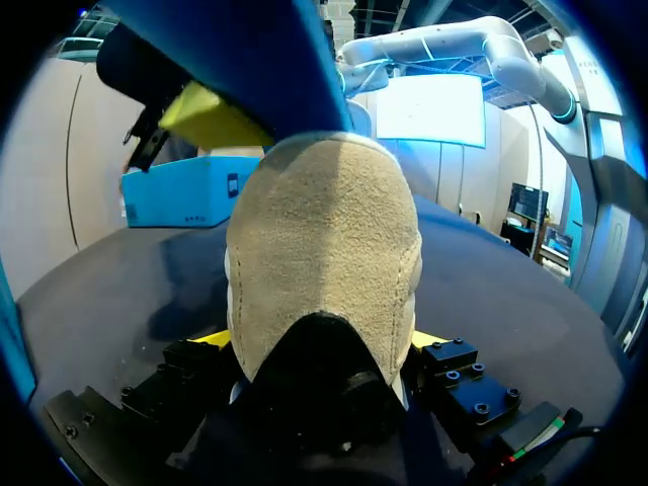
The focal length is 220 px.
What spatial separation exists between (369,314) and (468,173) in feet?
7.923

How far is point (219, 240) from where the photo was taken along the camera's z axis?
0.321 metres

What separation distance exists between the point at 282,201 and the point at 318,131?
2.6 centimetres

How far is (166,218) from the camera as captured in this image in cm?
37.6

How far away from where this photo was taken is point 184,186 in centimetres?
34.9

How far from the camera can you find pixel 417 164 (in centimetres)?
193.3

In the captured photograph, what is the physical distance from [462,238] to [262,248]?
0.432 metres

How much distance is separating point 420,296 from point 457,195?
2.230m

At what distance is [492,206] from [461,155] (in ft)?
2.258

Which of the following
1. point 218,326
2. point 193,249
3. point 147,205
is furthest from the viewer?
point 147,205

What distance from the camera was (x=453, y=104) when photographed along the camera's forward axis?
47.30 inches

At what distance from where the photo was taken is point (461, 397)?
4.3cm

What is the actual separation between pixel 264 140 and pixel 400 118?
2.041 m

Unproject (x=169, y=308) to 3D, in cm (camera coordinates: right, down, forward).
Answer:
(-14.0, 5.5, 15.6)

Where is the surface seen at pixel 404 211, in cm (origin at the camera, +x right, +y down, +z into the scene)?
(2.6, -1.2, 6.5)

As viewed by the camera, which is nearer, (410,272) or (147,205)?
(410,272)

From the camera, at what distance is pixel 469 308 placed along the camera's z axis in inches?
6.63

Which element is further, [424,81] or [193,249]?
[424,81]

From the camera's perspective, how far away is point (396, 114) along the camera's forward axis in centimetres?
160.8

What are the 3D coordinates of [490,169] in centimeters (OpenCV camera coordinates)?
(182.8, -85.5, 167.4)

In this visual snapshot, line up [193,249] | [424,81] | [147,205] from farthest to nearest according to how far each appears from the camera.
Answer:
[424,81] > [147,205] > [193,249]

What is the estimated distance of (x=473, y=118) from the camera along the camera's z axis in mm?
1131

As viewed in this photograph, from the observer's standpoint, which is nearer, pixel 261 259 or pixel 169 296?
pixel 261 259
